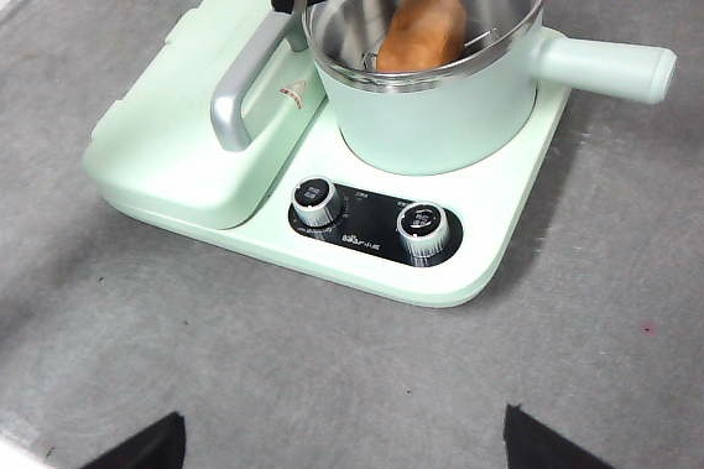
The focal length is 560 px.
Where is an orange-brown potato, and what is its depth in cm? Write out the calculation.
Pixel: (426, 37)
Edges: (386, 36), (464, 36)
Size in pixels = 464 - 386 = 78 px
True size ≈ 5.7 cm
Distance from the camera = focal length * true size / size in pixels = 560 * 5.7 / 78 = 40.9 cm
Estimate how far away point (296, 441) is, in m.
0.40
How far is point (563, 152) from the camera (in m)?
0.45
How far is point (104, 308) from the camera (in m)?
0.50
